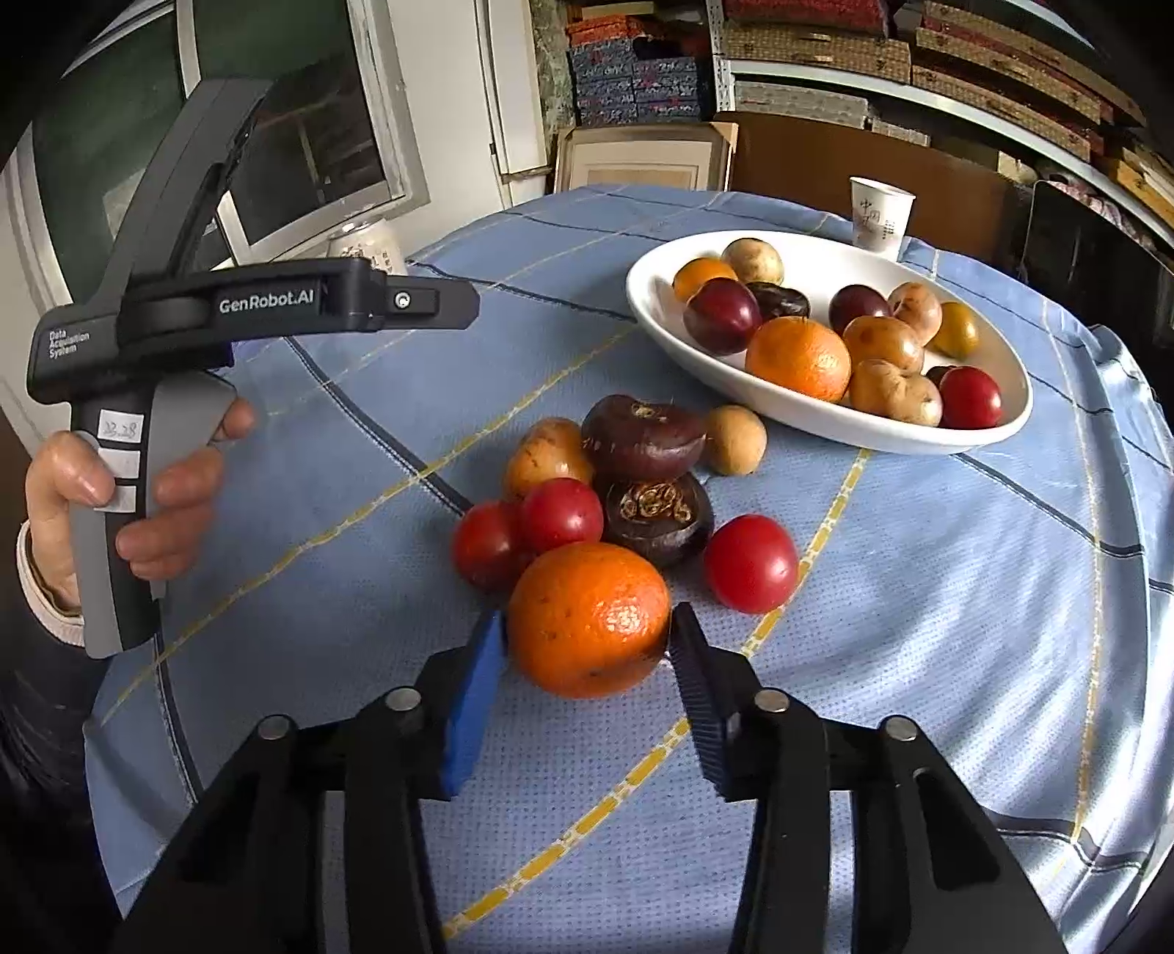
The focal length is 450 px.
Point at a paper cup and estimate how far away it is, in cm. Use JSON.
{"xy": [882, 207], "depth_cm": 31.2}
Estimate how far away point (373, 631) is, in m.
0.150
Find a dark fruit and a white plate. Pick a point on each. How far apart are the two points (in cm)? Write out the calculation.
Dark fruit: at (633, 442), depth ~ 14.2 cm
White plate: at (817, 266), depth ~ 29.2 cm
Difference across the image ~ 23.6 cm
Depth difference = 29.2 - 14.2 = 15.0 cm
Distance = sqrt(difference across the image**2 + depth difference**2) = sqrt(23.6**2 + 15.0**2) = 28.0 cm
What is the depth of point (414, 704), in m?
0.074
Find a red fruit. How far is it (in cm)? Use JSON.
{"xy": [752, 561], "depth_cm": 13.0}
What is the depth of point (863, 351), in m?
0.180
